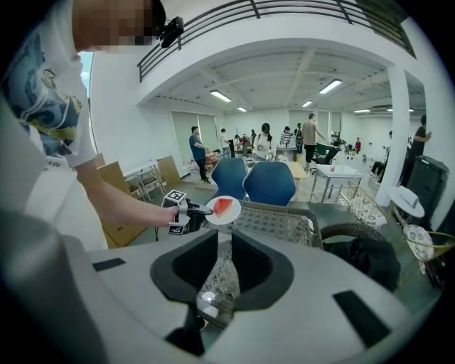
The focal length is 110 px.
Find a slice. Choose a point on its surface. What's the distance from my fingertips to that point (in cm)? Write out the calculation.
Where the fingertips would meet: pixel (221, 228), depth ~ 10.7 cm
Slice: pixel (222, 206), depth ~ 42.6 cm
Ahead = object depth - fingertip depth = 42.6 - 10.7 = 31.9 cm
Right of the fingertips ~ -1.7 cm
Down from the fingertips ~ 6.5 cm
Distance = sqrt(ahead**2 + right**2 + down**2) = sqrt(31.9**2 + (-1.7)**2 + 6.5**2) = 32.6 cm
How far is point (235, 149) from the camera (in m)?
5.991
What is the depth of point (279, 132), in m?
5.133
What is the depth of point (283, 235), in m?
0.420
